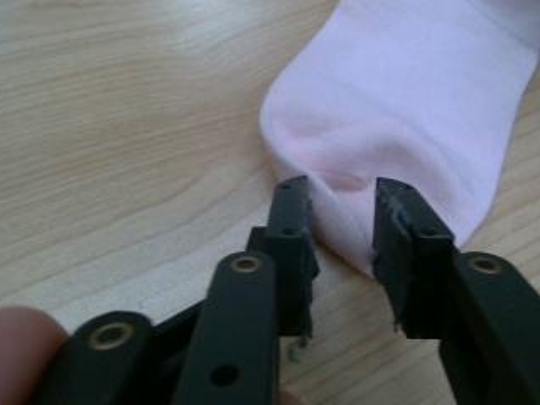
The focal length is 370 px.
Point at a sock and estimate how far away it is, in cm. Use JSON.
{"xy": [390, 105], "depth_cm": 11.7}
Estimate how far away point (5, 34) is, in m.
0.134
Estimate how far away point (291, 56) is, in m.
0.141
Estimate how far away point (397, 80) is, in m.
0.126
